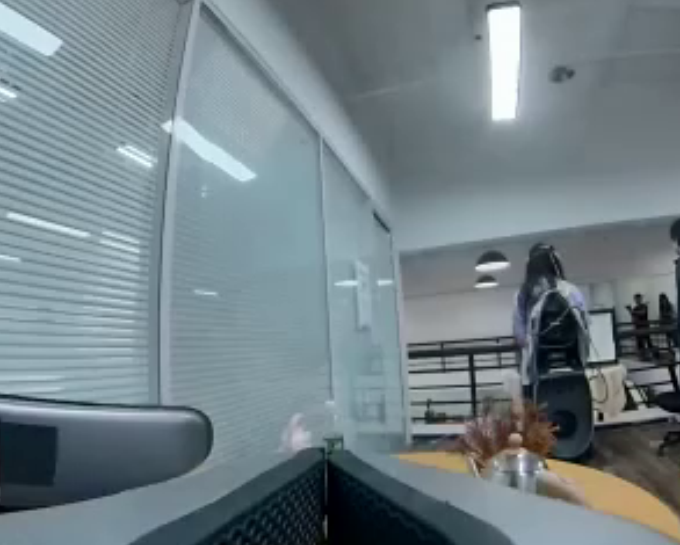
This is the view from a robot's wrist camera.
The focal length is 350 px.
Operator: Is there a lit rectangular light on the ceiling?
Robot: Yes, there is.
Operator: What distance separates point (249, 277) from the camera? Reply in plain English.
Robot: That's 4.0 feet.
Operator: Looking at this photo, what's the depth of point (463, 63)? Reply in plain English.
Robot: 9.7 feet, roughly.
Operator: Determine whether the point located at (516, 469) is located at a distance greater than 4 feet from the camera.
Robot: No
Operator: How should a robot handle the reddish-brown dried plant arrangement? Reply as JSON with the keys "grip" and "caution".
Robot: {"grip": "hold gently from the base, not by the stems", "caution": "move slowly, since the dry stems may be brittle"}
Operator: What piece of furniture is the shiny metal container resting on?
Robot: A round yellowish table.
